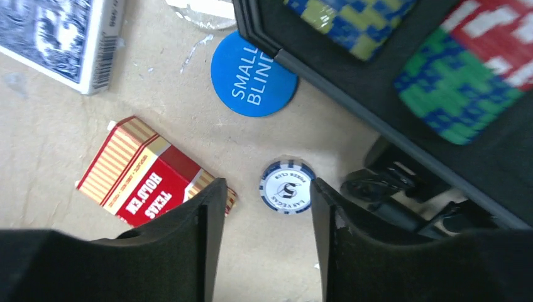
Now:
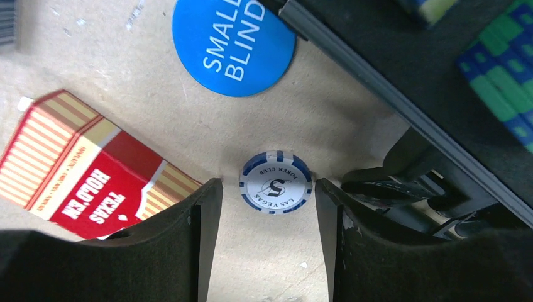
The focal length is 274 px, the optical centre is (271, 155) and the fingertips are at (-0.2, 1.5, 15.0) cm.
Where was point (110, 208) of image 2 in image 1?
[160, 205]
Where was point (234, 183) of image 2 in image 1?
[256, 187]
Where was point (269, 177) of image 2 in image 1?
[283, 181]
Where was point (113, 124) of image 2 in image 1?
[166, 140]
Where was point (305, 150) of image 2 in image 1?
[311, 158]
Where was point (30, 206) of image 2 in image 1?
[104, 202]
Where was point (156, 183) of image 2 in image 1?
[195, 184]
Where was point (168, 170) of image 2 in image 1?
[205, 176]
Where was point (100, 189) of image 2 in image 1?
[154, 189]
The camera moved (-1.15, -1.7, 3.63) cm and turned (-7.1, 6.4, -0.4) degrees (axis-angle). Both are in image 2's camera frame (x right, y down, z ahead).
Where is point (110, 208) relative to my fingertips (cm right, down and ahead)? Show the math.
Same point in image 1: (160, 205)
Lens distortion: small
Without the rotation = (160, 205) rotated by (7.1, -6.4, 0.4) degrees = (124, 171)
Disparity in y = 171 - 208 = -37 px
Pixels from centre = 171 - 155 = 16 px
Depth = (focal length * move down - pixels from centre * move ahead) / disparity = (274 * (-1.7) - 16 * 3.63) / (-37) = (-465.8 - 58.08) / (-37) = -523.88 / (-37) = 14.2 cm
Right of the camera = (x - centre x) * depth / focal length = (110 - 271) * 14.2 / 274 = -8.3 cm
Down from the camera = (y - centre y) * depth / focal length = (208 - 155) * 14.2 / 274 = 2.7 cm
Offset = (right, down, depth) - fingertips = (-8.3, 2.7, 14.2) - (-0.2, 1.5, 15.0) = (-8.1, 1.2, -0.8) cm
Between the fingers? no
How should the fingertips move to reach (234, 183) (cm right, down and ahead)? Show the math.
Same point in image 1: (256, 187)
Lens distortion: small
Without the rotation = (256, 187) rotated by (7.1, -6.4, 0.4) degrees = (225, 153)
Disparity in y = 153 - 183 = -30 px
Pixels from centre = 153 - 155 = -2 px
Depth = (focal length * move down - pixels from centre * move ahead) / disparity = (274 * (-1.7) - (-2) * 3.63) / (-30) = (-465.8 - (-7.26)) / (-30) = -458.54 / (-30) = 15.3 cm
Right of the camera = (x - centre x) * depth / focal length = (234 - 271) * 15.3 / 274 = -2.1 cm
Down from the camera = (y - centre y) * depth / focal length = (183 - 155) * 15.3 / 274 = 1.6 cm
Offset = (right, down, depth) - fingertips = (-2.1, 1.6, 15.3) - (-0.2, 1.5, 15.0) = (-1.9, 0.1, 0.3) cm
Between the fingers? yes
